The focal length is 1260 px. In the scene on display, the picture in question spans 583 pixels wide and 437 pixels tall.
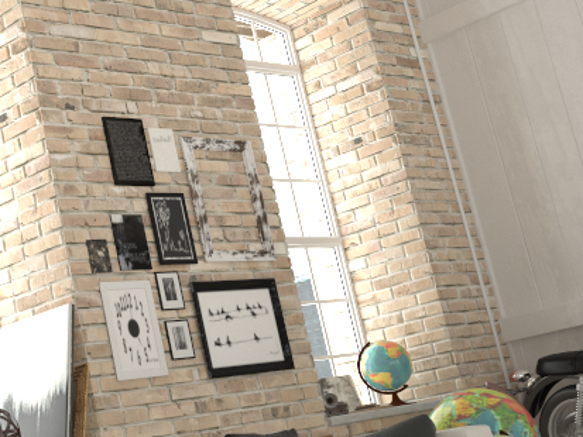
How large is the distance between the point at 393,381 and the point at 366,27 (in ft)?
8.16

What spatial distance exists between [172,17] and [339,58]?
2.03 meters

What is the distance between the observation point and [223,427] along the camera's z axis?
22.6 ft

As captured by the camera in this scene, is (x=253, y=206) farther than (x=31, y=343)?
Yes

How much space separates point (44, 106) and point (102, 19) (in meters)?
0.79

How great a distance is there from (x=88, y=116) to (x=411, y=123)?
3.09m

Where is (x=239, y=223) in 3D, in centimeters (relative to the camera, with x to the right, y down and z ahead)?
(-31, 3, 745)

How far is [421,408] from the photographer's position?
324 inches

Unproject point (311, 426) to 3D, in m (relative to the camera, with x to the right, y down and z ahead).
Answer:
(0.10, 1.19, 7.43)

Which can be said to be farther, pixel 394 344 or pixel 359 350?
pixel 359 350

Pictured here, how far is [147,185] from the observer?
6933 millimetres

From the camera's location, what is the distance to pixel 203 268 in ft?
23.3

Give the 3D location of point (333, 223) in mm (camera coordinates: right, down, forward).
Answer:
(289, 33, 9284)

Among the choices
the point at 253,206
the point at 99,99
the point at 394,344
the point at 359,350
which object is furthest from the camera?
the point at 359,350

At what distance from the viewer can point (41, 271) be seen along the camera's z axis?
6500 millimetres

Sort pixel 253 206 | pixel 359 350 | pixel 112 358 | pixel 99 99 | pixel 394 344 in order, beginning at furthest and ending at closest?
pixel 359 350 → pixel 394 344 → pixel 253 206 → pixel 99 99 → pixel 112 358

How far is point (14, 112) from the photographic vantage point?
664 cm

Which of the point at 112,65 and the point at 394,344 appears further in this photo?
the point at 394,344

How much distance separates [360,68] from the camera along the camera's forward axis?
30.1 ft

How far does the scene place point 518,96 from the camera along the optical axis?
9.22m

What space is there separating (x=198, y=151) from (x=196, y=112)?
10.0 inches

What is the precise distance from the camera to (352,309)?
9180mm

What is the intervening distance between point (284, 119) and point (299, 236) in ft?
2.90
